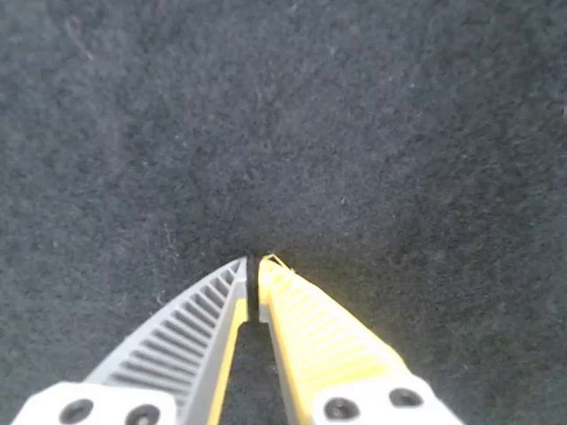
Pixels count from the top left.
point (x=304, y=189) camera range = 10.3 centimetres
estimated depth of point (x=252, y=16) = 8.6 centimetres
point (x=252, y=16) / point (x=338, y=261) distance = 6.6 centimetres
